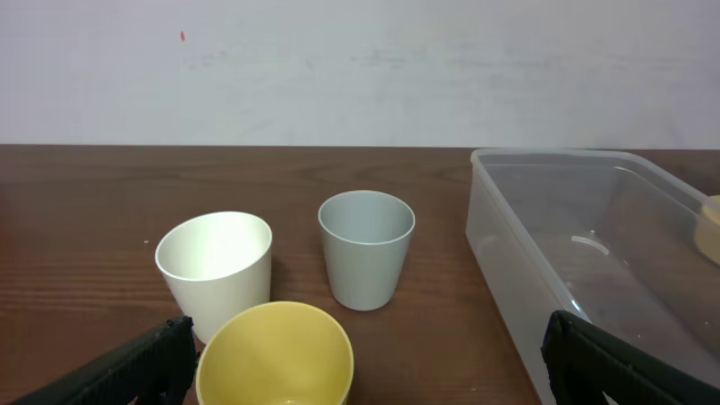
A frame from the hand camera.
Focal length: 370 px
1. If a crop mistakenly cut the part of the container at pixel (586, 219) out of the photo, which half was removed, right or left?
Right.
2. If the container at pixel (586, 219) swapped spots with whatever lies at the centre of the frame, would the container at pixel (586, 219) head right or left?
Left.
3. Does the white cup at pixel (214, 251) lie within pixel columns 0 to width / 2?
Yes.
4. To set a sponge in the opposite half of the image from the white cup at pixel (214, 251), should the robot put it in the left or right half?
Right.
